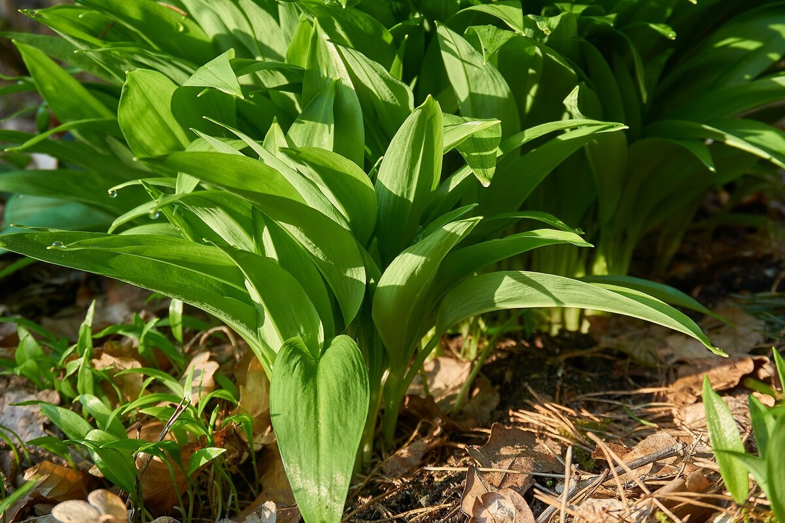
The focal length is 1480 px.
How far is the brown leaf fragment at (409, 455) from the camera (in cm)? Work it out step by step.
Endpoints: (383, 472), (438, 441)
Real size ≈ 4.2 cm
Size in pixels = √((438 − 383)² + (472 − 441)²) = 63 px
Distance from the camera = focal length × real size / size in pixels = 1480 × 4.2 / 63 = 98.7 cm
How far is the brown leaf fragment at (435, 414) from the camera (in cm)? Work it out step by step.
Endpoints: (404, 400), (476, 426)
Real size ≈ 5.2 cm
Size in pixels = √((476 − 404)² + (426 − 400)²) = 77 px
Distance from the camera = focal length × real size / size in pixels = 1480 × 5.2 / 77 = 99.9 cm
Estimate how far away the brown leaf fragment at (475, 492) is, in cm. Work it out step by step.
Endpoints: (480, 472), (470, 517)
Real size ≈ 2.8 cm
Size in pixels = √((480 − 470)² + (517 − 472)²) = 46 px
Distance from the camera = focal length × real size / size in pixels = 1480 × 2.8 / 46 = 90.1 cm
